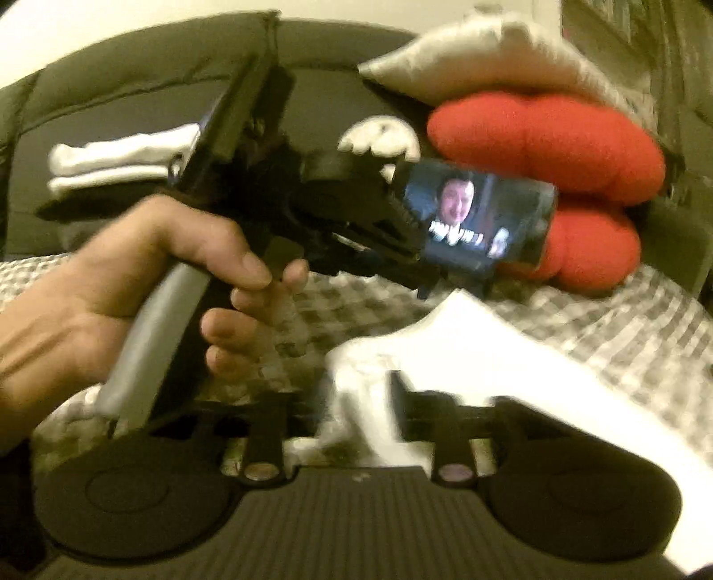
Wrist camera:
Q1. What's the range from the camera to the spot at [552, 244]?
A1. Approximately 306 mm

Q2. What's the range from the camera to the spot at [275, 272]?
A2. Approximately 165 mm

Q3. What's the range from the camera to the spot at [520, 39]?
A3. Approximately 241 mm

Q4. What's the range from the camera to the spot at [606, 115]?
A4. Approximately 261 mm

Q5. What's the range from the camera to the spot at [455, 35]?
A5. Approximately 308 mm

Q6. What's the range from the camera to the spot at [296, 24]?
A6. Approximately 500 mm

